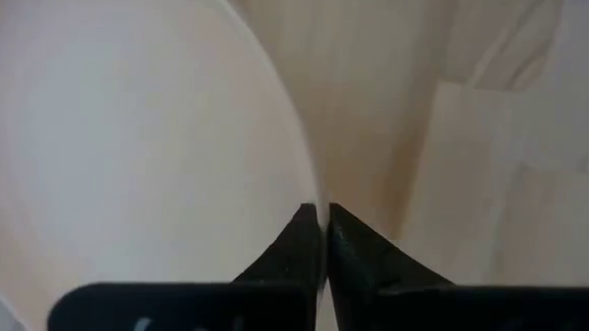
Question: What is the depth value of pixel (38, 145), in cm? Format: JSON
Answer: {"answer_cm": 15.1}

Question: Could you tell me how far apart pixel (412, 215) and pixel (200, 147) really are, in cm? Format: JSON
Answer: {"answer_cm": 11.6}

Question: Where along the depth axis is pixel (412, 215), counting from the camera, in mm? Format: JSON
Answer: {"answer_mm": 177}

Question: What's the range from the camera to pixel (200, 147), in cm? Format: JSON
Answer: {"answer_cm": 12.8}

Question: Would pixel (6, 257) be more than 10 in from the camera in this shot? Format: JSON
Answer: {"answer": false}

